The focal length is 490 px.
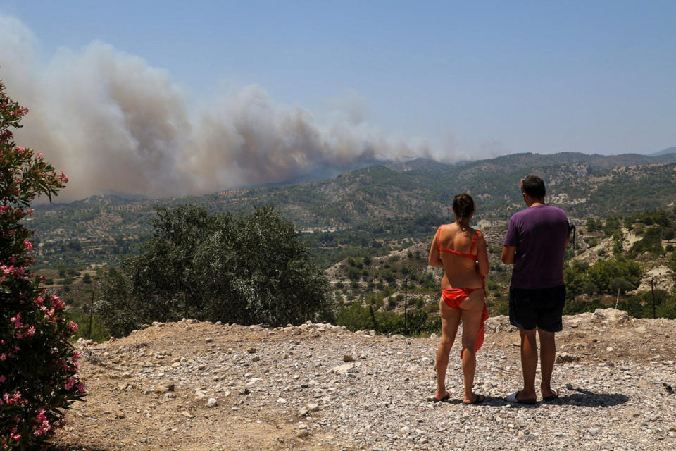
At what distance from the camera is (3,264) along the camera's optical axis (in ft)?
13.9

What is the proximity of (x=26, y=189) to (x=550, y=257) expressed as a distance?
5.69 meters

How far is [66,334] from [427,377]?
554 cm

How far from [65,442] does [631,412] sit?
677cm

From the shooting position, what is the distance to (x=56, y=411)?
433cm

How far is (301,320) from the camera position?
28188 millimetres

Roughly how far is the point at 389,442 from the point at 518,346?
5194 mm

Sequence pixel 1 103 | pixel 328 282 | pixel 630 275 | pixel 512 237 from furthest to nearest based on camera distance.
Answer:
pixel 630 275, pixel 328 282, pixel 512 237, pixel 1 103

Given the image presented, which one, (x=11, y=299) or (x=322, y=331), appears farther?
(x=322, y=331)

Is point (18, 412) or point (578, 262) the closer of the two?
point (18, 412)

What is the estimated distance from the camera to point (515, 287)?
6.16m

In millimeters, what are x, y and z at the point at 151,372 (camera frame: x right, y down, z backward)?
(-3644, 2861, -9547)

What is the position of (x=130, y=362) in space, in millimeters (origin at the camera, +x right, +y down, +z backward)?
(-4366, 2883, -10312)

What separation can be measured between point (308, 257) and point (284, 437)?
79.5 feet

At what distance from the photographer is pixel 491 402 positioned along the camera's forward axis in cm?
659

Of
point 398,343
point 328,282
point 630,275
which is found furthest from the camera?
point 630,275

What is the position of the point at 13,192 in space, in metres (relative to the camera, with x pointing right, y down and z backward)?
(-3.02, -0.31, -4.56)

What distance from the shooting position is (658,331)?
10195 mm

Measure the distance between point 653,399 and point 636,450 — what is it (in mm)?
1828

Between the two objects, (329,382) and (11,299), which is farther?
(329,382)

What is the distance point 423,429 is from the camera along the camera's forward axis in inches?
232

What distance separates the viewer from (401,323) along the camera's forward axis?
21.8 m

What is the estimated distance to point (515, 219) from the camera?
601 centimetres
